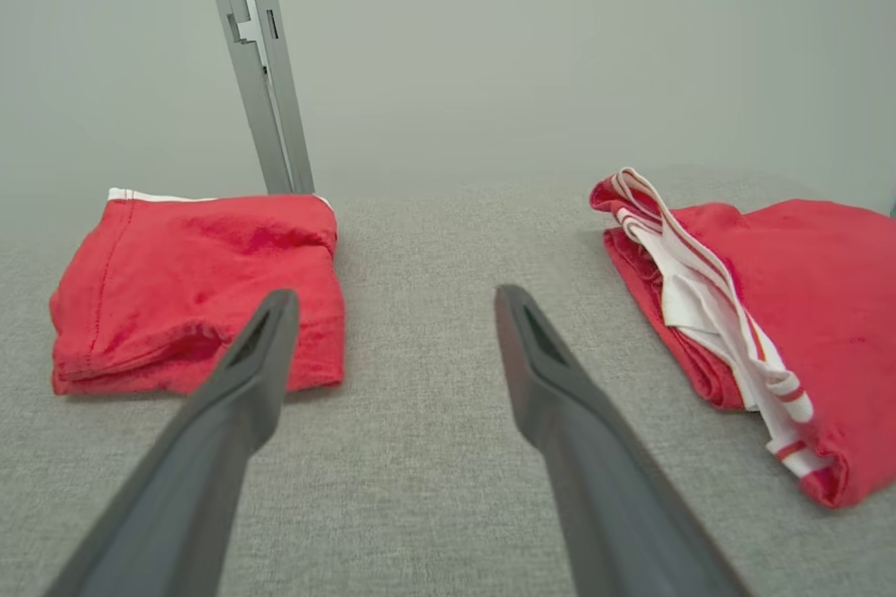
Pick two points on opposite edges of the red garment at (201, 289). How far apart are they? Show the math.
True size ~ 15.4 cm
Edges: (55, 292), (338, 288)
Apparent size = sqrt((338 - 55)**2 + (292 - 288)**2) = 283 px
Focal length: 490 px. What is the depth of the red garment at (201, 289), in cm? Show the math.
Depth = focal length * true size / apparent size = 490 * 15.4 / 283 = 26.7 cm
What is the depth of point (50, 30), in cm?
66.5
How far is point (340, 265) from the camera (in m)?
0.340
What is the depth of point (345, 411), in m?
0.236
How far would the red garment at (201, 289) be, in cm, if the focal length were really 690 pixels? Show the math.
Depth = focal length * true size / apparent size = 690 * 15.4 / 283 = 37.5 cm
